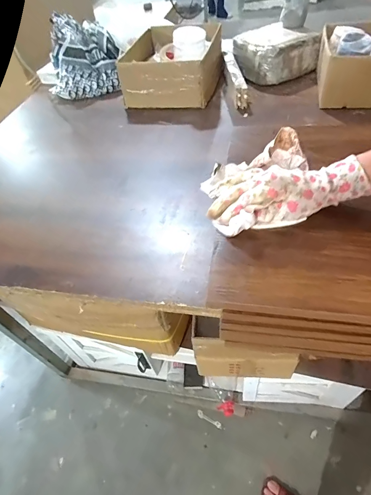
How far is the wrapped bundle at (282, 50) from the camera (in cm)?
93.1
